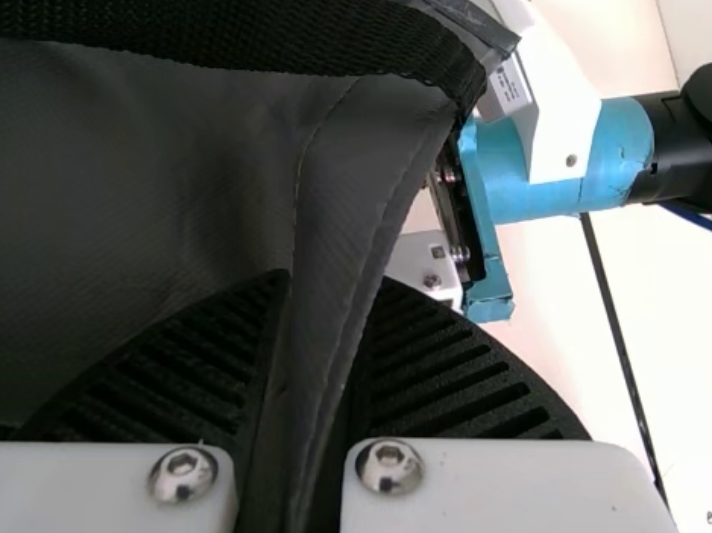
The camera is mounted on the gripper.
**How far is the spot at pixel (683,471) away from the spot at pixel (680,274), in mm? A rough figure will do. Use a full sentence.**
The Euclidean distance from the spot at pixel (683,471) to the spot at pixel (680,274) measures 212 mm.

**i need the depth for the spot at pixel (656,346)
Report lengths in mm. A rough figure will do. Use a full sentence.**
The camera depth at the spot at pixel (656,346) is 614 mm.

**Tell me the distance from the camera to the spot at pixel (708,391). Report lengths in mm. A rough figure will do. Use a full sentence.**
The spot at pixel (708,391) has a depth from the camera of 676 mm.

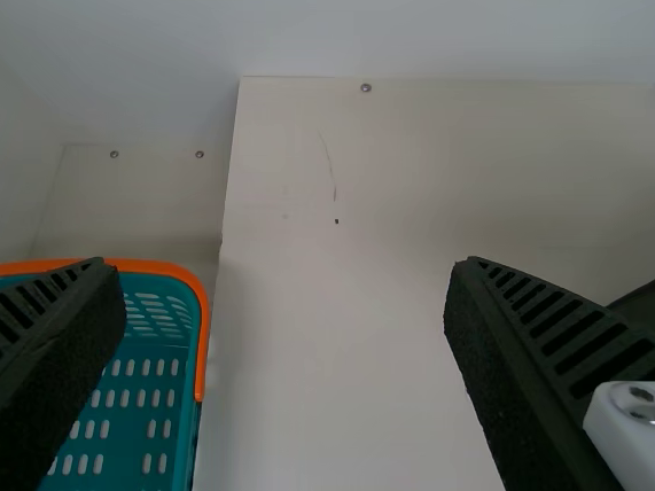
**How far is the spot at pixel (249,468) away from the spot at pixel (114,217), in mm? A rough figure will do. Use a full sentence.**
The Euclidean distance from the spot at pixel (249,468) to the spot at pixel (114,217) measures 433 mm.

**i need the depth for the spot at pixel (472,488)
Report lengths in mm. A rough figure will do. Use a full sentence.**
The camera depth at the spot at pixel (472,488) is 397 mm.

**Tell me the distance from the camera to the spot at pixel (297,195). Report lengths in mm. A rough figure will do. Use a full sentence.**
The spot at pixel (297,195) has a depth from the camera of 521 mm.

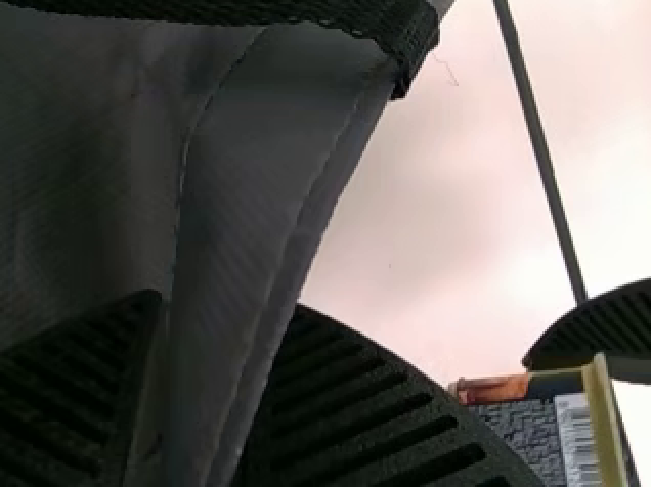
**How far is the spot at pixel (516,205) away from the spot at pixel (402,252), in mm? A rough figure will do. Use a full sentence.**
The Euclidean distance from the spot at pixel (516,205) to the spot at pixel (402,252) measures 122 mm.

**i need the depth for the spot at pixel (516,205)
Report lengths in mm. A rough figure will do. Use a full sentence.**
The camera depth at the spot at pixel (516,205) is 546 mm.

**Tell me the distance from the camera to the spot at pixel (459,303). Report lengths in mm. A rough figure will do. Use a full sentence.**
The spot at pixel (459,303) has a depth from the camera of 491 mm.

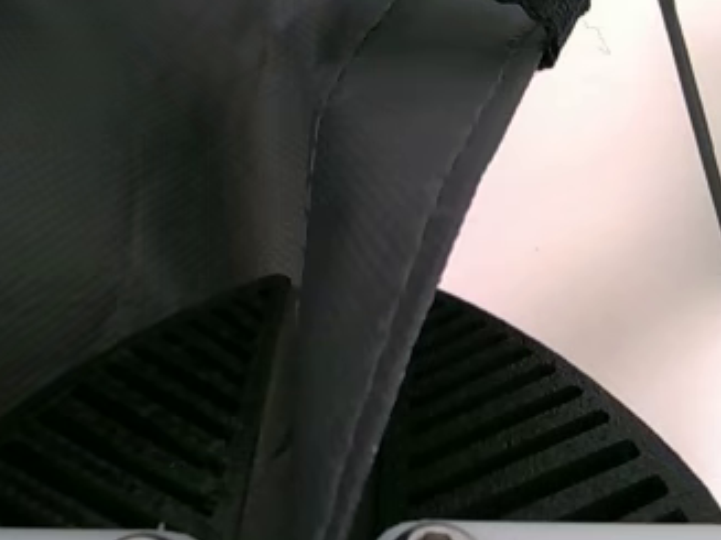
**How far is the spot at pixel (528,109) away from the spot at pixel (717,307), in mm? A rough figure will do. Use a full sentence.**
The Euclidean distance from the spot at pixel (528,109) to the spot at pixel (717,307) measures 195 mm.

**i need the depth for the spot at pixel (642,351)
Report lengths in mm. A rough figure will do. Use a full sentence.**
The camera depth at the spot at pixel (642,351) is 487 mm.

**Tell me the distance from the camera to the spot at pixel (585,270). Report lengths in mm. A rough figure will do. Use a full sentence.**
The spot at pixel (585,270) has a depth from the camera of 468 mm.

